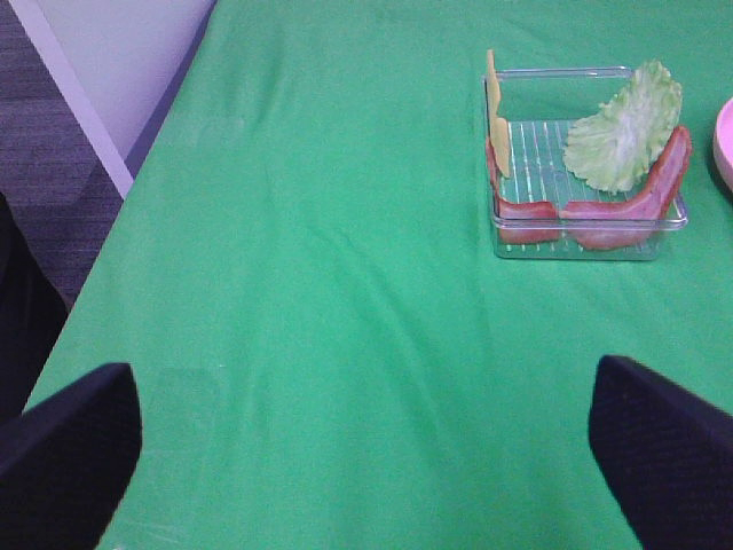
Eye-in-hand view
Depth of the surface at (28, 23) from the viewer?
18.9 inches

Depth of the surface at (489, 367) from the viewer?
15.3 inches

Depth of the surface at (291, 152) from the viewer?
21.6 inches

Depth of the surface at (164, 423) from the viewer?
14.9 inches

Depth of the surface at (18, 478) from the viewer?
3.2 inches

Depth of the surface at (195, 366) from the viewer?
16.0 inches

